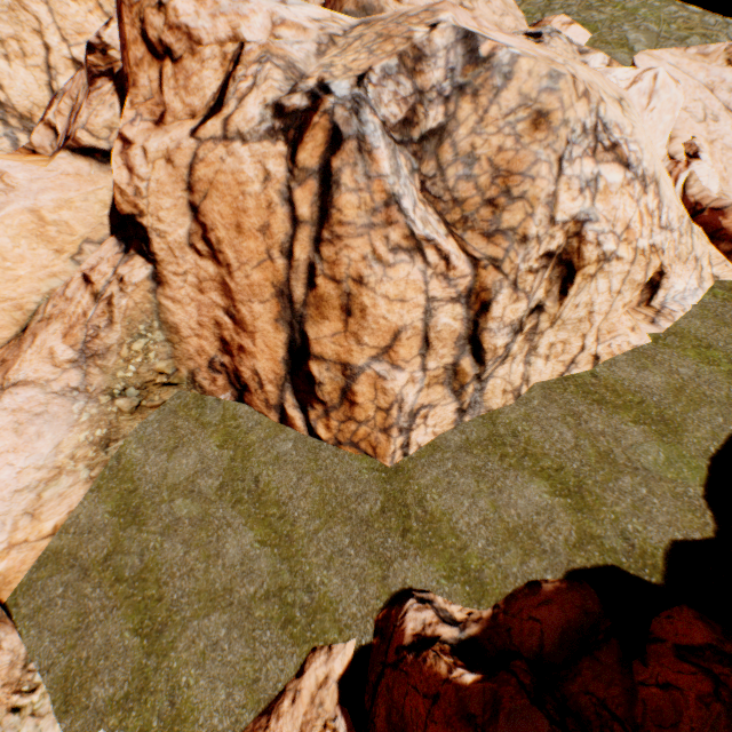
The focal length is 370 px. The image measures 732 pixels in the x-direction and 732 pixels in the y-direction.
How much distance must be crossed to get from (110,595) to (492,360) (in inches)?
410

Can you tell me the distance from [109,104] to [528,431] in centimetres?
1561

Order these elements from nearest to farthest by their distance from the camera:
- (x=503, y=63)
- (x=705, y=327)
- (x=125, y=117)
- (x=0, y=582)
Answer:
1. (x=503, y=63)
2. (x=0, y=582)
3. (x=125, y=117)
4. (x=705, y=327)

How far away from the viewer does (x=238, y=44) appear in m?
8.20

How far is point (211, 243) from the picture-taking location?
9117mm

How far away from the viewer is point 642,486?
832cm

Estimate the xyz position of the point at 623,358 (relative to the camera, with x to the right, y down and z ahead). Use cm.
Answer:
(737, -21, 1045)

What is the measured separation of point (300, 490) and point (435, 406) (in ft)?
13.2

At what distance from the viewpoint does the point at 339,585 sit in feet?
25.8

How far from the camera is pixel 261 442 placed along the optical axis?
10.2 m

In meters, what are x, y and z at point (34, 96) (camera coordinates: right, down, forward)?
(-15.46, -12.58, 17.09)

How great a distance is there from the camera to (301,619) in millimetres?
7582

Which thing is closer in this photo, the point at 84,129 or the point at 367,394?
the point at 367,394

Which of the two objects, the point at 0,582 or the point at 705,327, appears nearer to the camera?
the point at 0,582

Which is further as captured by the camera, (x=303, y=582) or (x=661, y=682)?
(x=303, y=582)

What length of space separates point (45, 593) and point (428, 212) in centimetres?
1251

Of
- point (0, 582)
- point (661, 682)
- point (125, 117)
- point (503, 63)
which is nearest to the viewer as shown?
point (661, 682)

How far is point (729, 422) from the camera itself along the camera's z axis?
29.6 feet

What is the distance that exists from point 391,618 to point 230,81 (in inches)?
476

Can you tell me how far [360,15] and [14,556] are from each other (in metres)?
21.6

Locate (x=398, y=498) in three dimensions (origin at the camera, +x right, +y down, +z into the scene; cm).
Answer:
(79, 319, 884)

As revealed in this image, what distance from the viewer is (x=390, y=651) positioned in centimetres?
691

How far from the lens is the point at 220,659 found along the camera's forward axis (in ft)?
24.1
